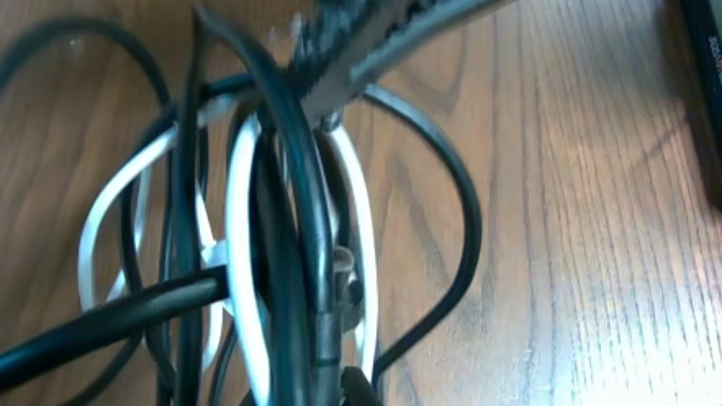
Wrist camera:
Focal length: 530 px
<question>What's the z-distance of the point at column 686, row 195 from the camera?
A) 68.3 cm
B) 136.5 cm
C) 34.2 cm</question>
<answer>C</answer>
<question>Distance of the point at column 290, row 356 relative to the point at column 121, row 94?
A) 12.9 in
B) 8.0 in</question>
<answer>A</answer>
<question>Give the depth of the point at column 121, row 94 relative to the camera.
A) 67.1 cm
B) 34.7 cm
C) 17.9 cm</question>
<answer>B</answer>
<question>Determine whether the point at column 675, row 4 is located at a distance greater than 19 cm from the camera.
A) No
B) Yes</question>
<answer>B</answer>
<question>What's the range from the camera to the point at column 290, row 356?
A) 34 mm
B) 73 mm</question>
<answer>B</answer>
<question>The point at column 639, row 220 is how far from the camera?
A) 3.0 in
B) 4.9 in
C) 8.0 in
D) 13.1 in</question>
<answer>D</answer>
